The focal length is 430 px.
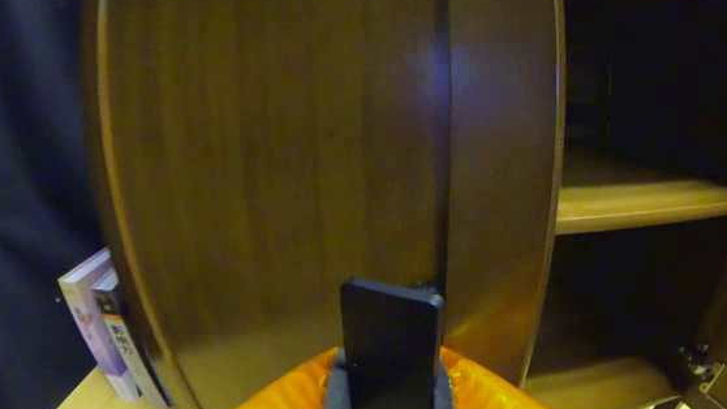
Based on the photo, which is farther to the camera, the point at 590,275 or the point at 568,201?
the point at 590,275

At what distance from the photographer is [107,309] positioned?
444mm

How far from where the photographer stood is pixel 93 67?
214mm

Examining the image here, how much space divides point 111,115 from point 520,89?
0.240m

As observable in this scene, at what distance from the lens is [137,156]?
22.4cm

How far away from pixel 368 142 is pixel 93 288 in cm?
47.6

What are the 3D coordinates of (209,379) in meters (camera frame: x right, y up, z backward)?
(-0.119, -0.155, -0.281)

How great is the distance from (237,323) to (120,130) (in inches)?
5.95

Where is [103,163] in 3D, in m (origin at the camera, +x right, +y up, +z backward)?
(-0.174, 0.026, -0.238)

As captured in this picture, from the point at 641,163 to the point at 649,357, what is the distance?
29.5cm

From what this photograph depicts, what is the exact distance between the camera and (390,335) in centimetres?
11.2

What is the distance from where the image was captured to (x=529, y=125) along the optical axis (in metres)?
0.115

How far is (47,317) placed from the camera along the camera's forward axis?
77.6cm

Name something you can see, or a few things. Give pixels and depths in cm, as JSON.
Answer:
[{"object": "bare shelf", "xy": [646, 203], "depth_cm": 27.8}]

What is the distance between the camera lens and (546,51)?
104 mm

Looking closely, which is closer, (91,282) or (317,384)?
(317,384)

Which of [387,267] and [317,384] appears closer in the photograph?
[317,384]

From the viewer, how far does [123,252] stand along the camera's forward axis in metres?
0.265
